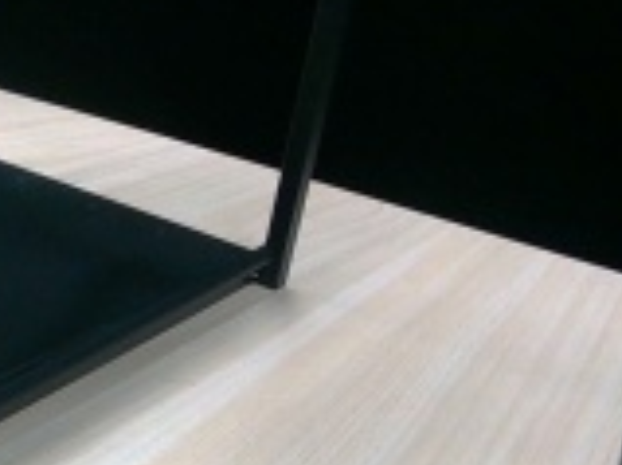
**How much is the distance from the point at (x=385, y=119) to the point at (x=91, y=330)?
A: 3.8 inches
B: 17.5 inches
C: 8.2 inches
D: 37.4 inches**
D

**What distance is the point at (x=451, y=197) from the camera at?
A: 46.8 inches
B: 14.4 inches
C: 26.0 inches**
A

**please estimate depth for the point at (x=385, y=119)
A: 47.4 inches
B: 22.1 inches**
A

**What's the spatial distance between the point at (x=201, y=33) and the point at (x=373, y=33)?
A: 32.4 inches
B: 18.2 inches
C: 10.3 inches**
C

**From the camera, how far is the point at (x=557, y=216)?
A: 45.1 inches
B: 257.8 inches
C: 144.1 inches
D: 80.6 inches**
A

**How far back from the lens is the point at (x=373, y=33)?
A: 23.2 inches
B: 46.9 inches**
B

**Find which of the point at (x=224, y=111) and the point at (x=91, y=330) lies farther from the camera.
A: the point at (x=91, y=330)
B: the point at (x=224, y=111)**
B

